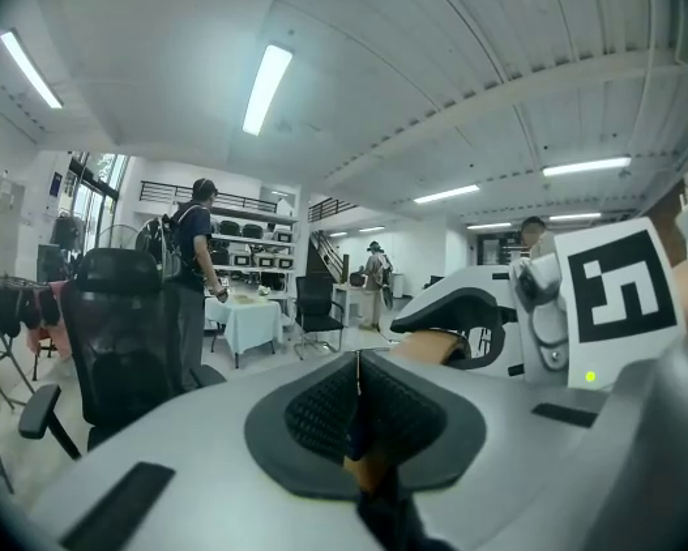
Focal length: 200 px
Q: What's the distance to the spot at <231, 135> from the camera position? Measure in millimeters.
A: around 2069 mm
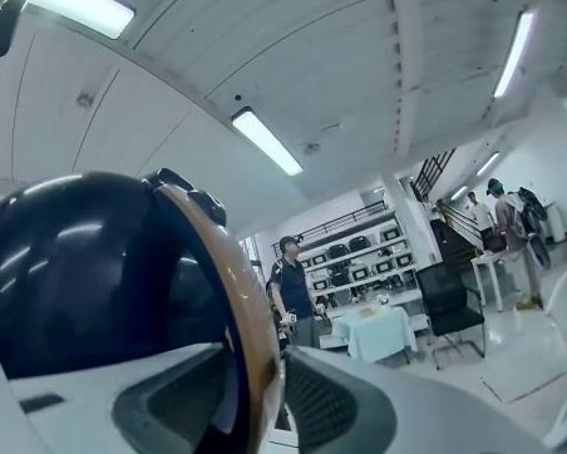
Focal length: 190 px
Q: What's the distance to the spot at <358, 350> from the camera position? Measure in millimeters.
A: around 1566 mm
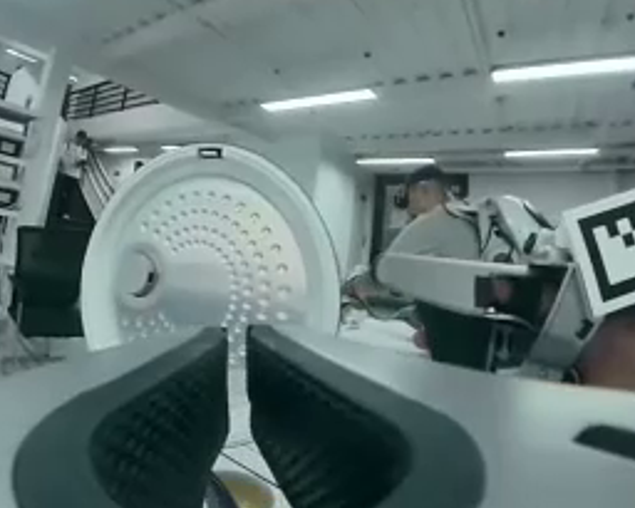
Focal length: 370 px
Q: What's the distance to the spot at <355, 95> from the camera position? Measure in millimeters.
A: around 3095 mm
